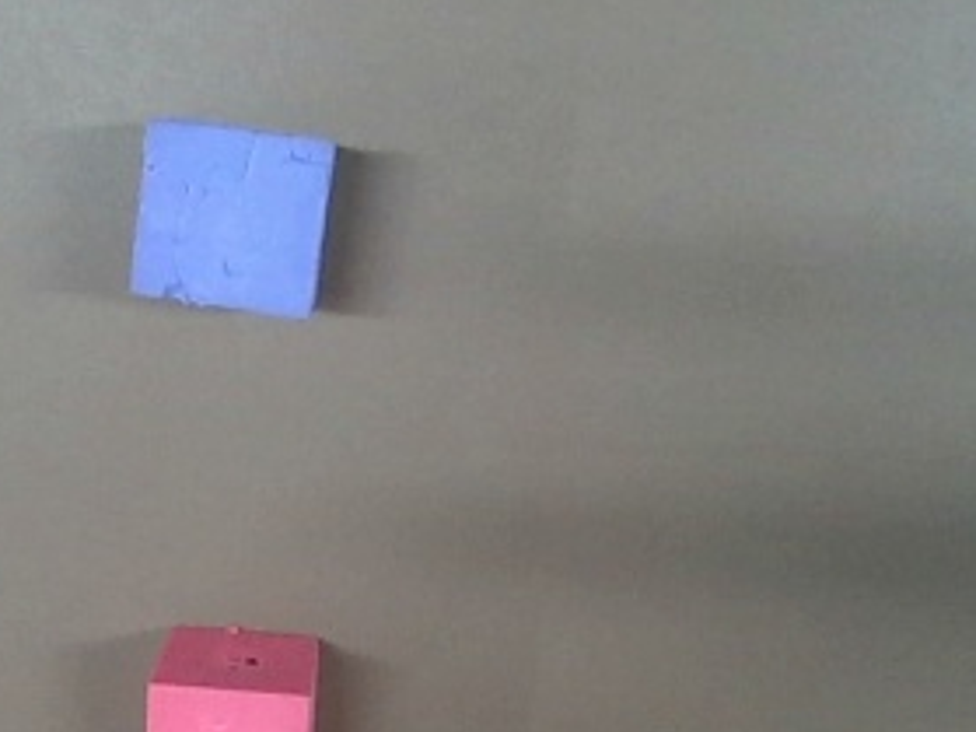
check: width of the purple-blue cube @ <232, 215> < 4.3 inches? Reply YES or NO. YES.
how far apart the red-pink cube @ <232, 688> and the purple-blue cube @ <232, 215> 17.0 centimeters.
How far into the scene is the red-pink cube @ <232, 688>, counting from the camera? 49.7 centimeters.
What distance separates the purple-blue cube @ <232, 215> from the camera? 44.9 centimeters.
